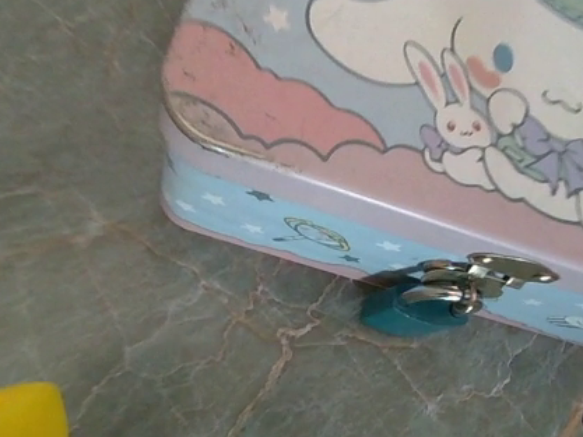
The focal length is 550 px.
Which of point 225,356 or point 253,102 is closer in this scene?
point 253,102

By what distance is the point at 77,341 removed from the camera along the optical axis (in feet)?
0.52

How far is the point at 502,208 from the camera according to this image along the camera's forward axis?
0.12m

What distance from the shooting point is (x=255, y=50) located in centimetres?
11.1

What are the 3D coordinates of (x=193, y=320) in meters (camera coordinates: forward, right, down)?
(0.167, -0.029, 0.030)

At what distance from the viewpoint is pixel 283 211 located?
0.430 feet

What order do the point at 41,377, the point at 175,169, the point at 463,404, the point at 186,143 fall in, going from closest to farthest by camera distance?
1. the point at 186,143
2. the point at 175,169
3. the point at 41,377
4. the point at 463,404

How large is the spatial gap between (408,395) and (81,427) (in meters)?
0.10

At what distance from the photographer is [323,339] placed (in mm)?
175

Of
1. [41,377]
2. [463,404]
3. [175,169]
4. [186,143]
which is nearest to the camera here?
[186,143]

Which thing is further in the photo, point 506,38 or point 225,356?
point 225,356

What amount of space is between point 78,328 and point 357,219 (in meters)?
0.09

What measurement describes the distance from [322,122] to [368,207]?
0.02 metres

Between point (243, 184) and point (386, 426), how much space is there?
0.324 ft

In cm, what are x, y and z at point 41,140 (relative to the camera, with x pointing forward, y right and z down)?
(16.9, -7.6, -2.4)

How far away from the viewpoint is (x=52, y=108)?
17.2 cm

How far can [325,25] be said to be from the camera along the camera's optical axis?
0.12 metres

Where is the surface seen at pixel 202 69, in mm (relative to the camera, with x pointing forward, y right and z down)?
(107, -17, -29)

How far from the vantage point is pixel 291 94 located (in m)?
0.11

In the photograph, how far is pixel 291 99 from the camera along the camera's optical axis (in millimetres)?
110

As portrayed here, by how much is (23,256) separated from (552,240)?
140 mm

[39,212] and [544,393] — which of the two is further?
[544,393]
